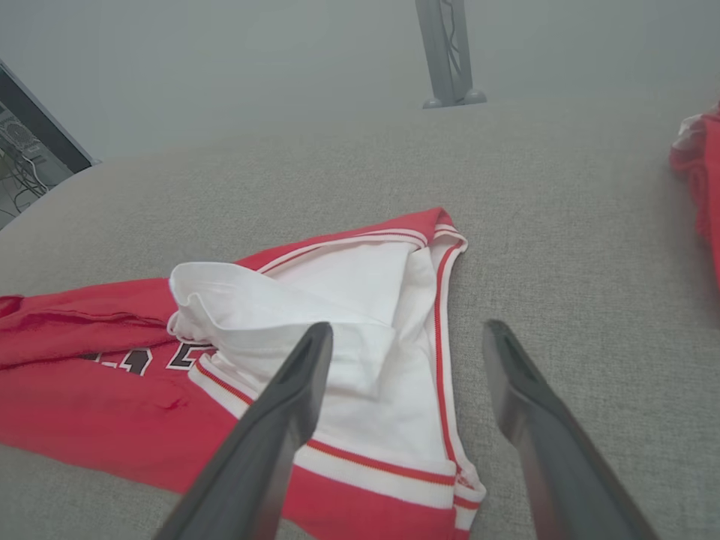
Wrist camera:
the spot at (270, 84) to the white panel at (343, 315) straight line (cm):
73
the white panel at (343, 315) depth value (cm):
18
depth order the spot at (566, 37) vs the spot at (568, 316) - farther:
spot at (566, 37)
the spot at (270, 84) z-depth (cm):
77
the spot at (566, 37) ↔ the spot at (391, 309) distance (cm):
62
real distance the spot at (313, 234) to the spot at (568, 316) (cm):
19
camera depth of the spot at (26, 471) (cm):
25
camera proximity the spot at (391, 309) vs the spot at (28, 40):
spot at (391, 309)
